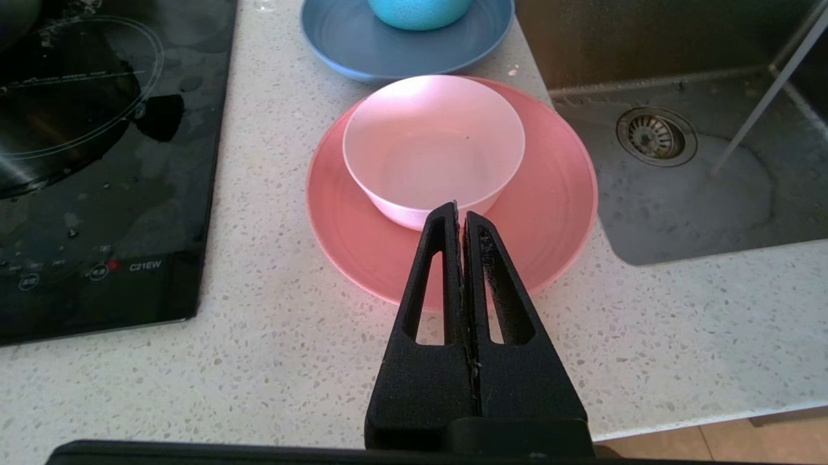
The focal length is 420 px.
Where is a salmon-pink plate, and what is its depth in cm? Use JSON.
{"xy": [541, 214], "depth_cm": 27.0}
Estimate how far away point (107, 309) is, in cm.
25.7
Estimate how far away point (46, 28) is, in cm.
39.8
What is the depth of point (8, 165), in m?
0.31
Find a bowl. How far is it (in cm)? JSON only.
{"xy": [432, 137], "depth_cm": 30.6}
